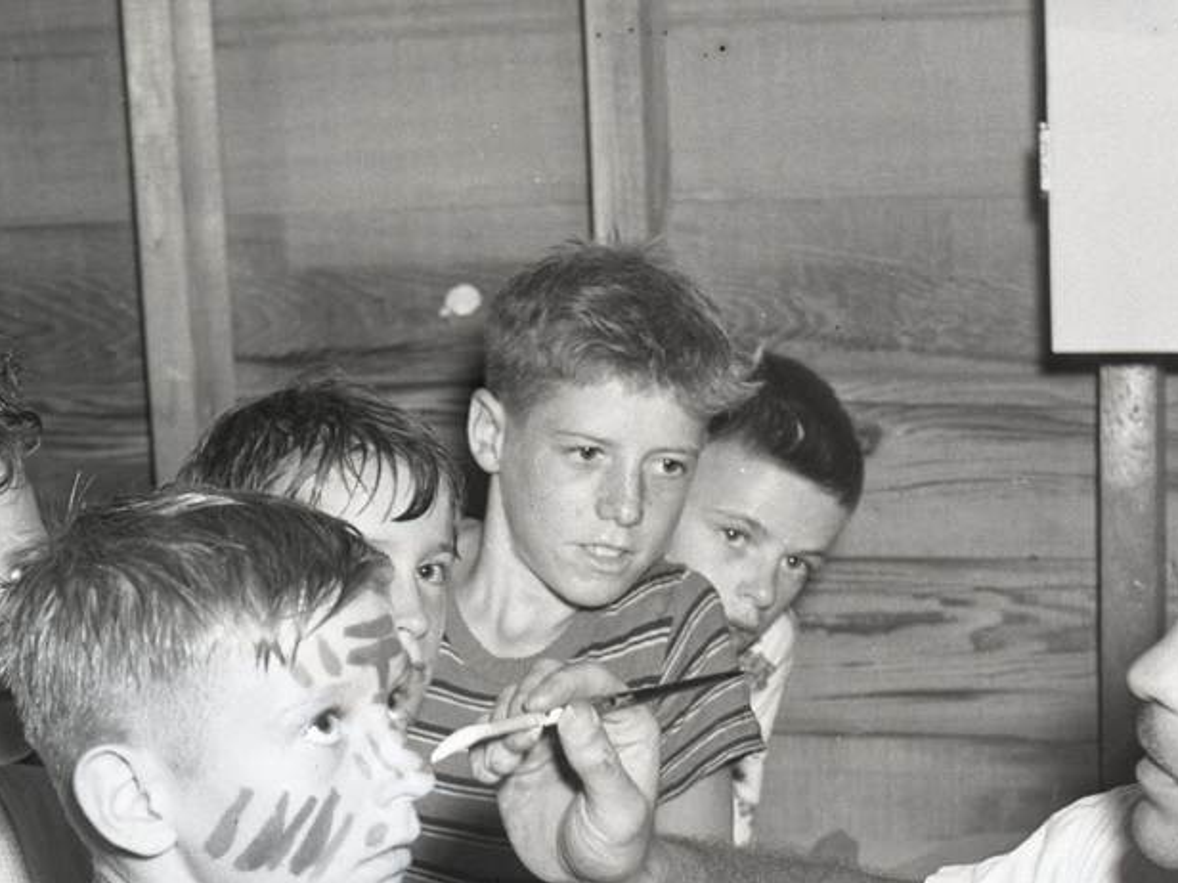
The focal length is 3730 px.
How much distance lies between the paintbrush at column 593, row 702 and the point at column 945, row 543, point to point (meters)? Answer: Looks like 0.8 m.
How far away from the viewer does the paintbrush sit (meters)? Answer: The paintbrush sits about 2.0 m away.
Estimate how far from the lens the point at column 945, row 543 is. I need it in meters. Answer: It's roughly 2.8 m from the lens.
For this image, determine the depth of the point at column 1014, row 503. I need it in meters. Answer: 2.7 m or so.
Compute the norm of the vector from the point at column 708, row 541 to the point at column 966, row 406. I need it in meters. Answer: Around 0.3 m, point to point.
